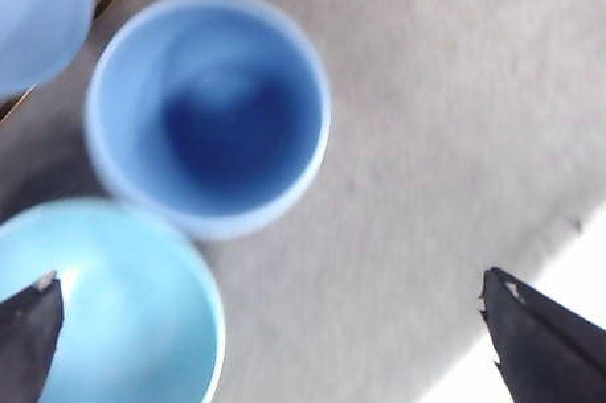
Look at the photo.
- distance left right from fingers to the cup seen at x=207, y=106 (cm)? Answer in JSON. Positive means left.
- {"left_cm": 3.6}
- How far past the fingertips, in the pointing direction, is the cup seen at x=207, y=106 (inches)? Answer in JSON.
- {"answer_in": 7.6}
